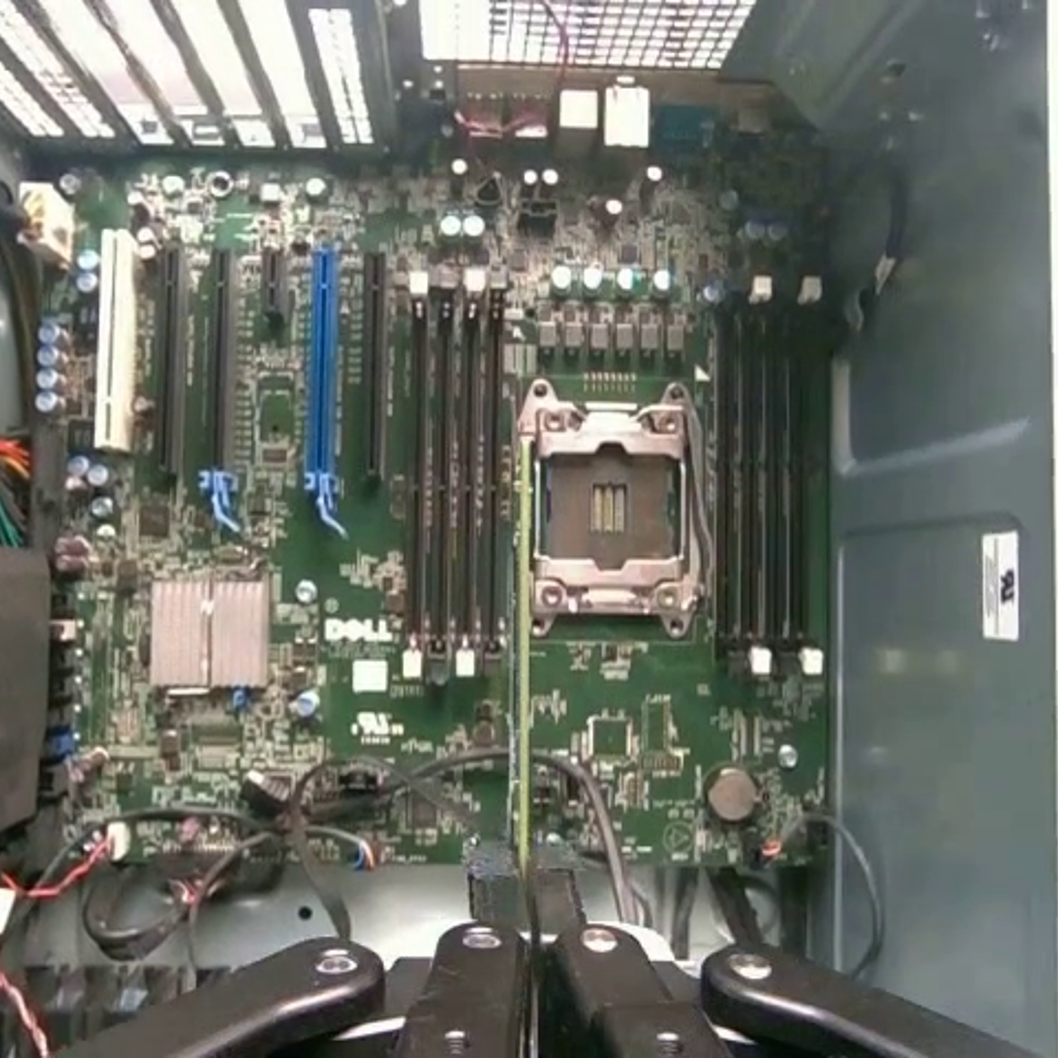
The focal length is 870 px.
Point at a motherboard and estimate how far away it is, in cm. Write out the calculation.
Position in the image: (448, 468)
Edges: (66, 529), (825, 493)
Size in pixels = sqrt((825 - 66)^2 + (529 - 493)^2) = 760 px
Physical size: about 30.9 cm
Distance = focal length * physical size / size in pixels = 870 * 30.9 / 760 = 35.4 cm
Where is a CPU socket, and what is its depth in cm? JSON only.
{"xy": [616, 516], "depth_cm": 35.2}
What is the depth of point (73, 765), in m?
0.337
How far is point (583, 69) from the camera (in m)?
0.325
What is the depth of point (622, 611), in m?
0.348
